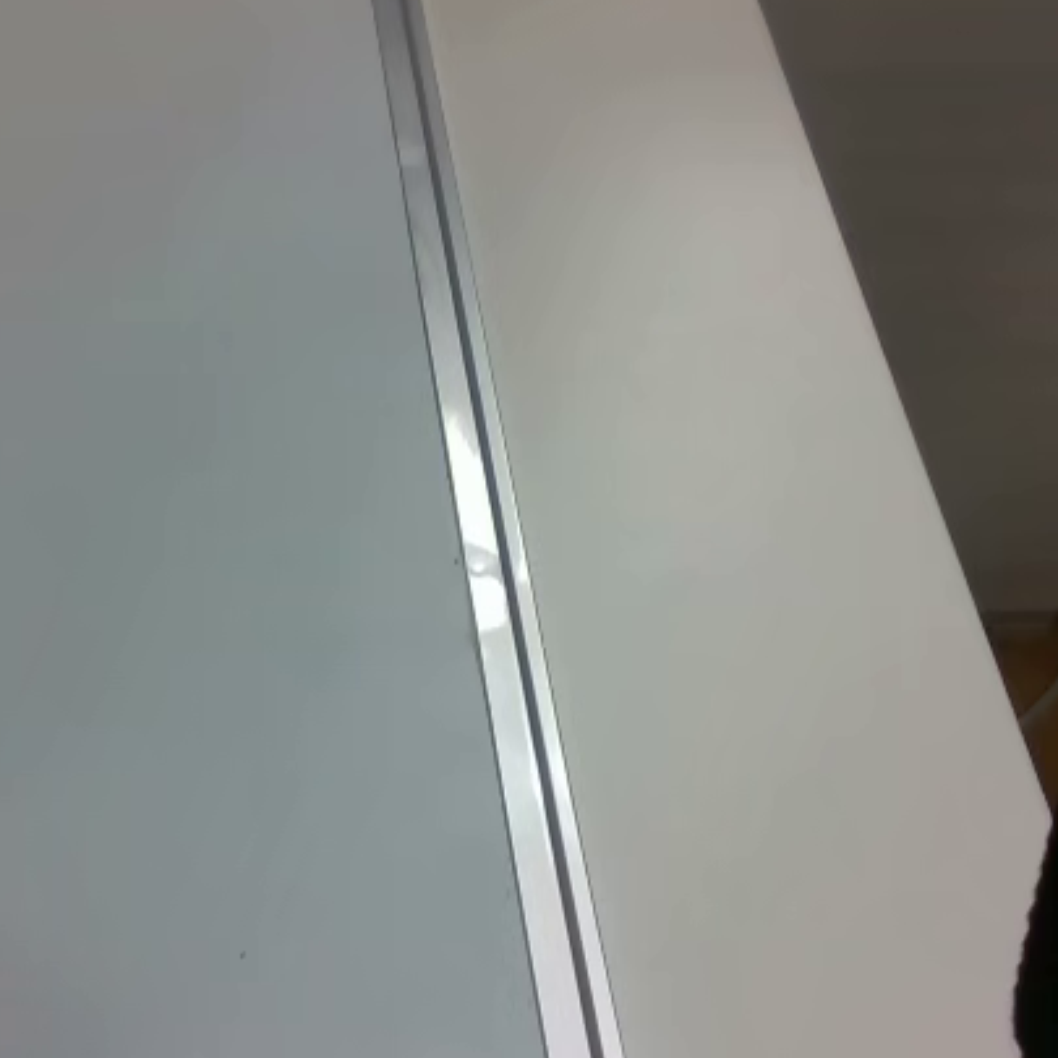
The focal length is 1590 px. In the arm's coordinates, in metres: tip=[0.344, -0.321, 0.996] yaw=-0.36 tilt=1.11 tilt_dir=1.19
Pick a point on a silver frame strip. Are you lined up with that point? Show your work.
Silver frame strip: at (492, 594)
Where the gripper would land, going straight down: below the image
Error right in the image: about 0.065 m
Error up in the image: about 0.250 m
Image right, in the arm's axes = (cos(yaw), sin(yaw)) = (cos(-0.36), sin(-0.36)) = (0.936, -0.352)
Image up, in the arm's axes = (-sin(yaw), cos(yaw)) = (0.352, 0.936)
Move = error right * image right + error up * image up = 0.065 * (0.936, -0.352) + 0.250 * (0.352, 0.936) = (0.149, 0.211) m
Goal = tip + move = (0.344, -0.321) + (0.149, 0.211) = (0.493, -0.110) m
Distance to move = sqrt(0.149^2 + 0.211^2) = 0.258 m
Lined up (within 0.02 m)? 0.258 >= 0.02, so no
